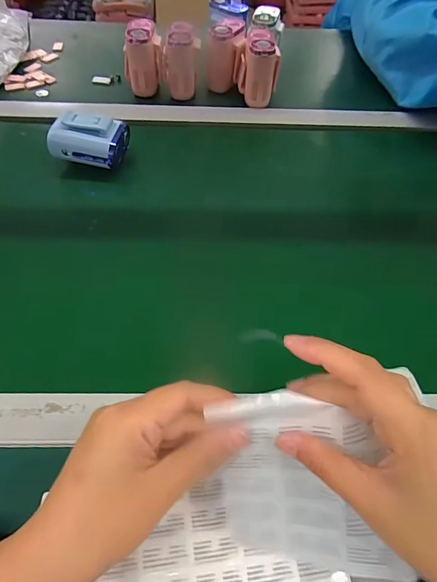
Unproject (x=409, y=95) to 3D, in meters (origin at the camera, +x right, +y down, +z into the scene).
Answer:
(0.290, -0.295, 0.599)

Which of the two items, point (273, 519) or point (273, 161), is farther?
point (273, 161)

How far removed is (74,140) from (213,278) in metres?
0.27

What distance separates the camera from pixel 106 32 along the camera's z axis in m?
0.74

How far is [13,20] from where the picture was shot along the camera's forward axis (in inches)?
28.20

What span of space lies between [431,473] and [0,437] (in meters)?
0.29

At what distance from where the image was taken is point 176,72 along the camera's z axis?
582mm

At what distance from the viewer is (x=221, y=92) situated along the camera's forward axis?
62.6 cm

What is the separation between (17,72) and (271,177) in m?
0.45

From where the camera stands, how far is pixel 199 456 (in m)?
0.20

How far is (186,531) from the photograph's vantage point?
262 mm

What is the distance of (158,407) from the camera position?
191 millimetres

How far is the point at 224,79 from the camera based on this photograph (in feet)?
2.01

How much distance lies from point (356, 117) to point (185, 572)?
62.1 cm

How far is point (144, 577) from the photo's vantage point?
24.7 cm

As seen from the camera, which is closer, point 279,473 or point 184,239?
point 279,473

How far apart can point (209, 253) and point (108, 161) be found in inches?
7.98

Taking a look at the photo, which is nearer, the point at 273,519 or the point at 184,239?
the point at 273,519

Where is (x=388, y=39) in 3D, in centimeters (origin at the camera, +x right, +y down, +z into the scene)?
(26.4, -39.1, 61.4)

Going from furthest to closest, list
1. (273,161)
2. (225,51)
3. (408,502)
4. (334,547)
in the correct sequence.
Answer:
1. (273,161)
2. (225,51)
3. (334,547)
4. (408,502)

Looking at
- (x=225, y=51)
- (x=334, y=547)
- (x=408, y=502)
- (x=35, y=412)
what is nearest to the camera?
(x=408, y=502)

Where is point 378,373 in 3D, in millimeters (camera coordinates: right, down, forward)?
(69, 36, 170)

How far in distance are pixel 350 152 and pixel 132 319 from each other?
0.42 metres
